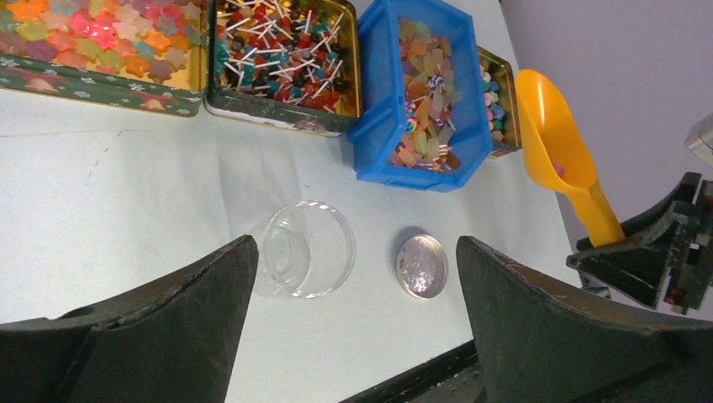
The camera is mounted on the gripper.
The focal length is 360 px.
> Determine whether the scoop @ 560,167 is narrower than 4 cm.
1) Yes
2) No
2) No
> Which has the larger distance to the camera, the scoop @ 560,167 or the round silver lid @ 422,262?
1) the scoop
2) the round silver lid
2) the round silver lid
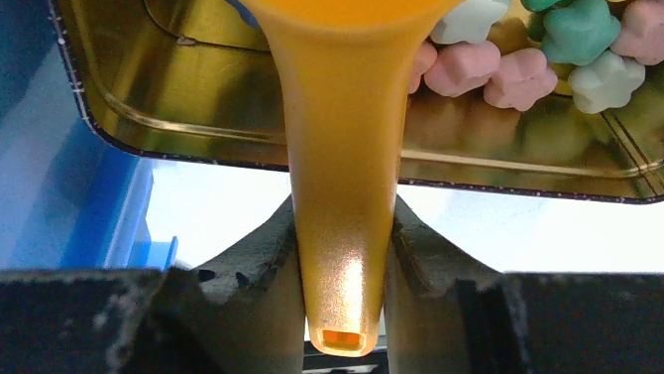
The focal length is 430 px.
> Determine whether the pink candy @ 524,81 is narrower than 5 cm.
1) No
2) Yes
2) Yes
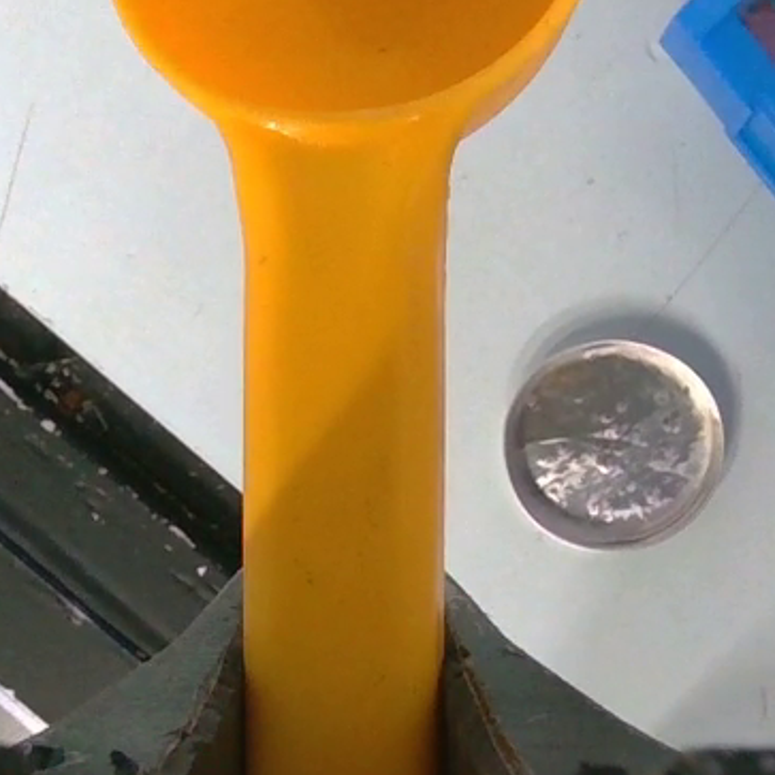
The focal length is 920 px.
> Determine whether the silver lid @ 613,434 is narrower than 19 cm.
1) No
2) Yes
2) Yes
